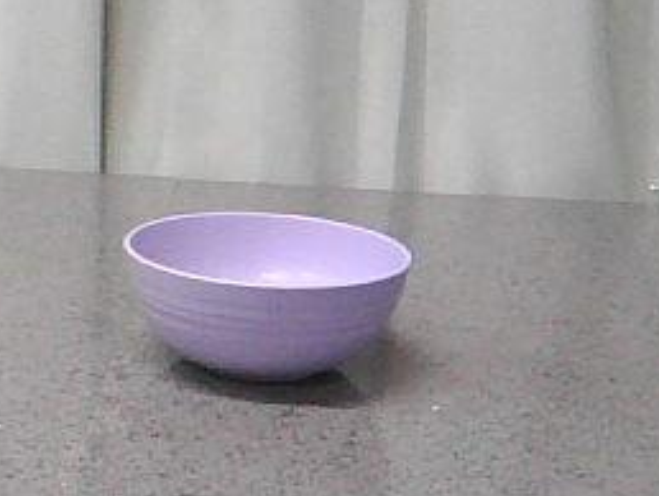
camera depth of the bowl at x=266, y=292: 0.532 m
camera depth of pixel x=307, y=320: 0.541 m
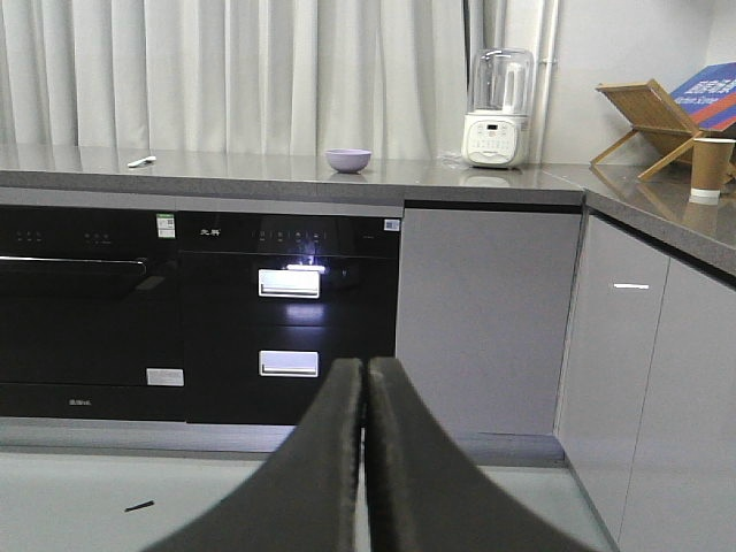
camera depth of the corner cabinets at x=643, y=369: 1.133 m
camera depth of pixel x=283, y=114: 2.031 m
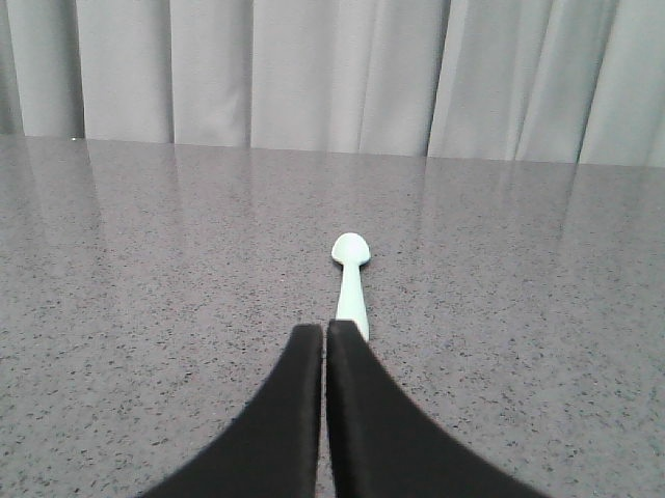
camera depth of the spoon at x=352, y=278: 0.385 m
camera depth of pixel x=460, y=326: 0.351 m
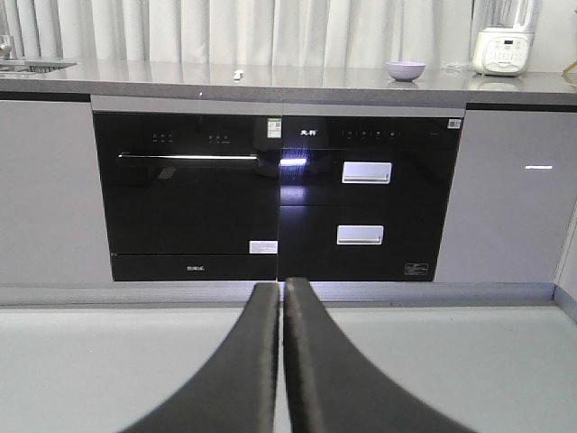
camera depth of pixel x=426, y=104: 1.415 m
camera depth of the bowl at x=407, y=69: 1.505 m
